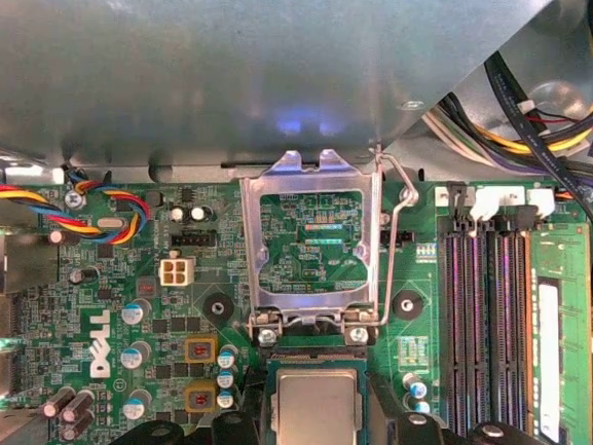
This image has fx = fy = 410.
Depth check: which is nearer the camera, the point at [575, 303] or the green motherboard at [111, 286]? point at [575, 303]
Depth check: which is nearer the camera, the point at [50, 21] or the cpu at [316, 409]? point at [50, 21]
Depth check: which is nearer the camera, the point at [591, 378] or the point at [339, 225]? point at [591, 378]
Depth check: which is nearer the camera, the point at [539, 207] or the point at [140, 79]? point at [140, 79]
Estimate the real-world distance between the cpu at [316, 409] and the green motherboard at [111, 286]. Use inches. 3.6
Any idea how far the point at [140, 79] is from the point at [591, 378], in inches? 6.0
